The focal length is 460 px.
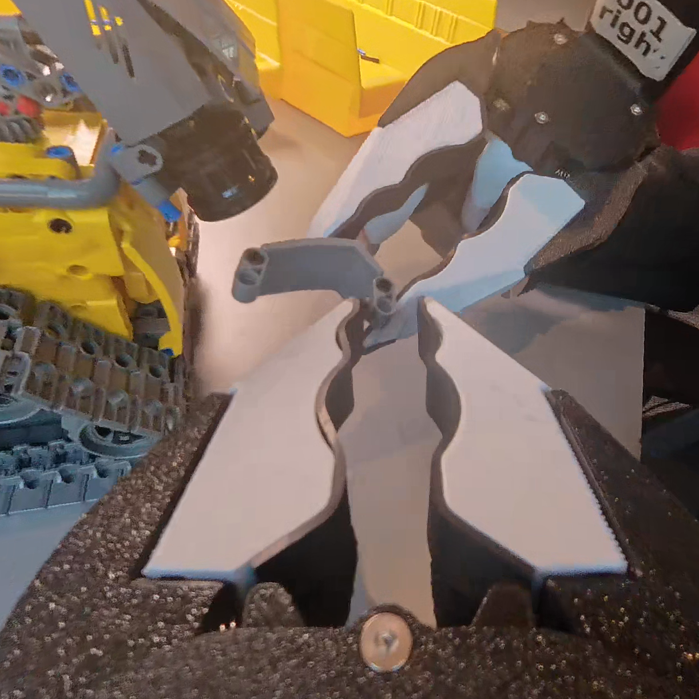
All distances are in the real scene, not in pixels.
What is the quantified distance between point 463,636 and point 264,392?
6.1 centimetres

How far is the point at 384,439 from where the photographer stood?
8.71 inches

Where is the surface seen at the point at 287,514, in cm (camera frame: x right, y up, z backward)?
(-0.9, -2.5, -7.2)

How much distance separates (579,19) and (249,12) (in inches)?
22.22

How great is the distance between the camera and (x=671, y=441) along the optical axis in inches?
7.44

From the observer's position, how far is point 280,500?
2.93 inches

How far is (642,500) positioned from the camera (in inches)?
2.69

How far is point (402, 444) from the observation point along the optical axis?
0.724 ft

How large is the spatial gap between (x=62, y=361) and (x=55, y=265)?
0.102 feet

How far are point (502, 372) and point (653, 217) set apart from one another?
0.27 metres

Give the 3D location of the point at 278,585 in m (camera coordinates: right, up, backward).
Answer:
(-0.009, -0.031, -0.062)

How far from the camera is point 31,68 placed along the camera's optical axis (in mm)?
139

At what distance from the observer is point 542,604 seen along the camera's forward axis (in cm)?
6.0

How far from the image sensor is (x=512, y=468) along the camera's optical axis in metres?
0.08

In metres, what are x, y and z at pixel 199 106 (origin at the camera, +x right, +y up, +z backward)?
(-0.038, 0.064, -0.127)

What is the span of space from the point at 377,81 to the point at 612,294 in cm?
26.6

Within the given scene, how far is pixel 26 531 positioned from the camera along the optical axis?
183 millimetres
